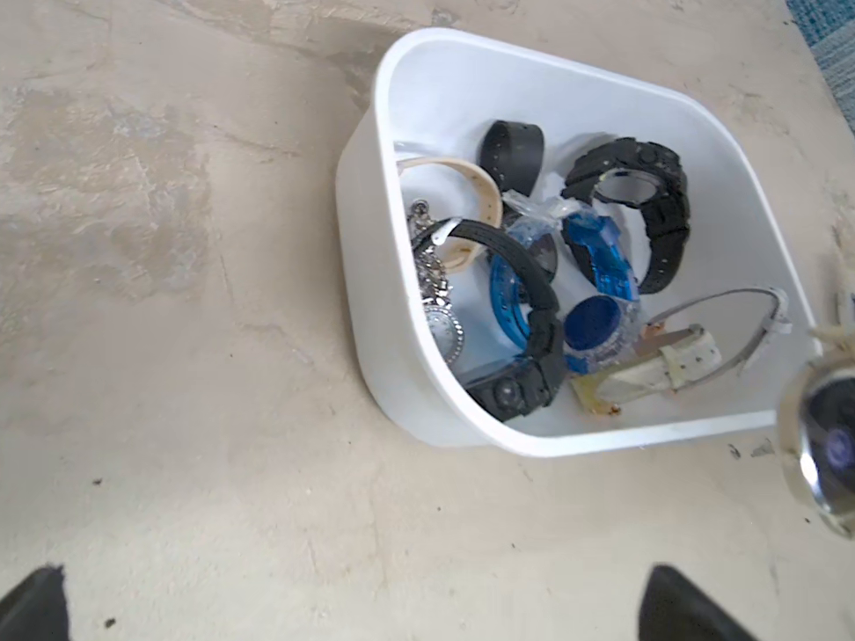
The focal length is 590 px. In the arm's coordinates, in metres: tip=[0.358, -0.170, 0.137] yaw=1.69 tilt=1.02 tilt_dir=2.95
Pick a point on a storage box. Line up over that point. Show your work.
Storage box: pixel (453, 80)
Going straight down, the gripper lands at: (191, 589)
Offset right in the image: about 0.083 m
Offset up in the image: about 0.194 m
Image right, in the arm's axes = (cos(yaw), sin(yaw)) = (cos(1.69), sin(1.69)) = (-0.119, 0.993)
Image up, in the arm's axes = (-sin(yaw), cos(yaw)) = (-0.993, -0.119)
Move = offset right * image right + offset up * image up = 0.083 * (-0.119, 0.993) + 0.194 * (-0.993, -0.119) = (-0.203, 0.059) m
Target = tip + move = (0.358, -0.170) + (-0.203, 0.059) = (0.155, -0.111) m
Length of the move = sqrt((-0.203)^2 + 0.059^2) = 0.211 m
Lined up already (within 0.02 m)? 0.211 >= 0.02, so no
